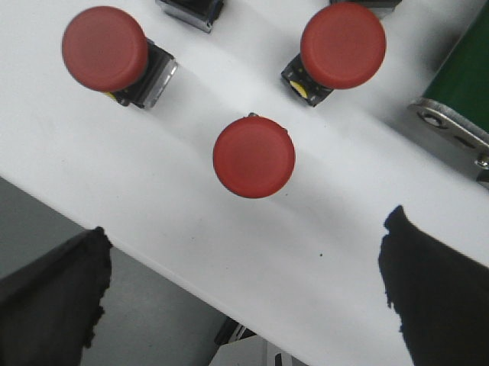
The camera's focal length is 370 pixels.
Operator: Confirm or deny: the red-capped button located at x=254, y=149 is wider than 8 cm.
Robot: No
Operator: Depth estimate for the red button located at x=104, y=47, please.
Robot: Roughly 16.7 cm
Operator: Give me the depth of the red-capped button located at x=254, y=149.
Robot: Roughly 17.2 cm
